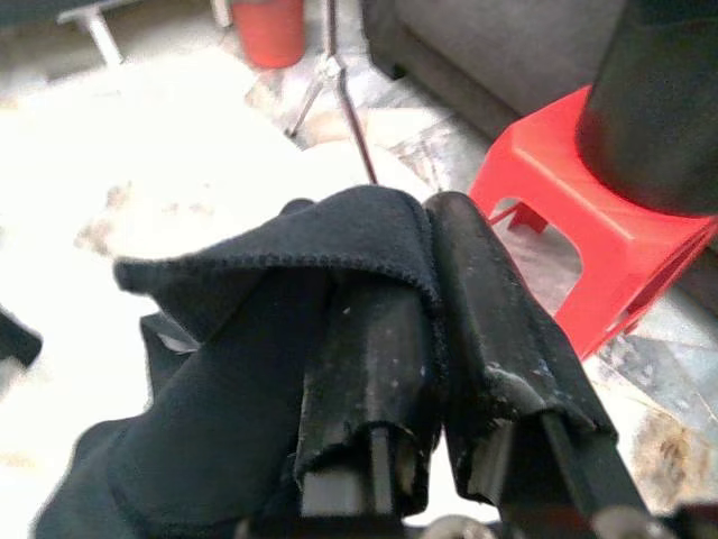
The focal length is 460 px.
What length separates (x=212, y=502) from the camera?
11.1 cm

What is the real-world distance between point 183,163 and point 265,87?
0.381 meters

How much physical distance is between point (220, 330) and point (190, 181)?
1174mm

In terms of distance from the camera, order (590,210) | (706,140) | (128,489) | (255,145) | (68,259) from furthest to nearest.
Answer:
(255,145)
(68,259)
(590,210)
(706,140)
(128,489)

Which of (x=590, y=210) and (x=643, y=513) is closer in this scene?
(x=643, y=513)

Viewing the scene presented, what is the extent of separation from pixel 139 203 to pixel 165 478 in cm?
115.3

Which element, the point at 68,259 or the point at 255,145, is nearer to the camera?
the point at 68,259

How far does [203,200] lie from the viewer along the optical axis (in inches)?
44.74

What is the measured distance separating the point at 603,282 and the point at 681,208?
0.401 feet

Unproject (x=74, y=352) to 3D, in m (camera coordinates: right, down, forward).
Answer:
(-0.576, 0.179, 0.912)

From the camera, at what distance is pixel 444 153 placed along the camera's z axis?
4.081 ft

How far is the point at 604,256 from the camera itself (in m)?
0.559

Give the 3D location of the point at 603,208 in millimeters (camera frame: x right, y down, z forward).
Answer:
(300, -68, 556)

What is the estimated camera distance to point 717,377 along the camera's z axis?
2.907ft

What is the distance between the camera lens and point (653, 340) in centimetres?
93.0

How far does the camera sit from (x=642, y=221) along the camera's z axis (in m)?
0.535

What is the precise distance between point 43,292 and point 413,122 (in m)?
1.027

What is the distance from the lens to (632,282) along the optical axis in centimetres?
53.8

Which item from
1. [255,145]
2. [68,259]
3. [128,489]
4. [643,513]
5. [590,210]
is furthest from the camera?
[255,145]

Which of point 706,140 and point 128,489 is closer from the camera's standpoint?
point 128,489

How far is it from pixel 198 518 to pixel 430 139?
1259mm

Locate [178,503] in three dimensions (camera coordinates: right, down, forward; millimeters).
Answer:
(-44, 59, 111)

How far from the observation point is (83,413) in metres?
0.846
